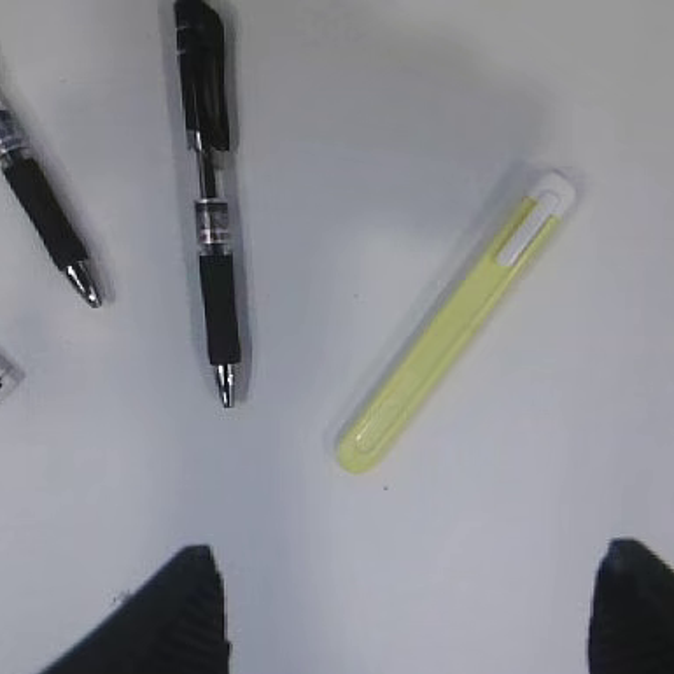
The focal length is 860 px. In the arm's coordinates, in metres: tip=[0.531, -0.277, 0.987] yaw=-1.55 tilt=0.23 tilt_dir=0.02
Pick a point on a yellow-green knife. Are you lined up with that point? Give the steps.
Yellow-green knife: pixel (456, 324)
Spot straight below the gripper: (394, 350)
Gap right in the image ~ 0.022 m
Gap up in the image ~ 0.010 m
Image right, in the arm's axes = (cos(yaw), sin(yaw)) = (cos(-1.55), sin(-1.55)) = (0.021, -1.000)
Image up, in the arm's axes = (-sin(yaw), cos(yaw)) = (1.000, 0.021)
Move = gap right * image right + gap up * image up = 0.022 * (0.021, -1.000) + 0.010 * (1.000, 0.021) = (0.010, -0.022) m
Goal = tip + move = (0.531, -0.277) + (0.010, -0.022) = (0.541, -0.299) m
Length of the move = sqrt(0.010**2 + (-0.022)**2) = 0.024 m
Lined up (within 0.02 m)? 0.024 >= 0.02, so no
